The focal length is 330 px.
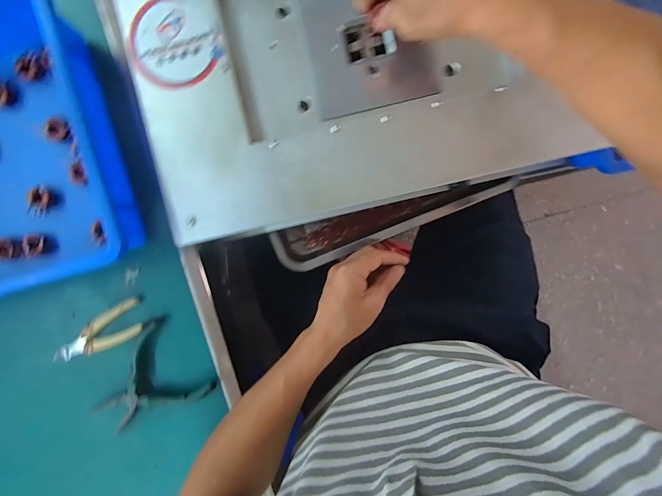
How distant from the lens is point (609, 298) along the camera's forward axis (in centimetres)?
105.6

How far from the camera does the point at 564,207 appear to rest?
3.513ft

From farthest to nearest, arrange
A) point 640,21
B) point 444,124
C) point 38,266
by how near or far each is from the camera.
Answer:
point 38,266
point 444,124
point 640,21

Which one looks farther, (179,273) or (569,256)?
(569,256)

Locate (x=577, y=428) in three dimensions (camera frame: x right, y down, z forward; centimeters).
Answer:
(17.4, 12.8, 23.6)

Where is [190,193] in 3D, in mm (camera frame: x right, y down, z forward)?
(-154, -59, 365)

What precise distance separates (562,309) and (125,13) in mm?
1281

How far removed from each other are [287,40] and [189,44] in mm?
105

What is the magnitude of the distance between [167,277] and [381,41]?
1.222ft

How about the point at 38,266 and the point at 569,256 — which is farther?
the point at 569,256

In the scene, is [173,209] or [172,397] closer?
[173,209]

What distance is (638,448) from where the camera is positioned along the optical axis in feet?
0.661

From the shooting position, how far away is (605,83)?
0.771 ft

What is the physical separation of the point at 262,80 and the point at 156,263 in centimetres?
24.9

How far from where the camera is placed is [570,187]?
1055mm

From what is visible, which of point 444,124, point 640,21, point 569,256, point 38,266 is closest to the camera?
point 640,21

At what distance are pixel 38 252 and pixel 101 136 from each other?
169mm

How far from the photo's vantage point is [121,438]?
420 mm

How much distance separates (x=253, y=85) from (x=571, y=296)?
1185 mm

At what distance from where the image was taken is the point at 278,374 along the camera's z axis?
0.375 meters

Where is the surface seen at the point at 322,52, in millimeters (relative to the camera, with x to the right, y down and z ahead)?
(-10, -217, 370)

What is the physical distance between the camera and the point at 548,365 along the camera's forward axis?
1102 mm

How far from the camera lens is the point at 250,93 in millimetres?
366
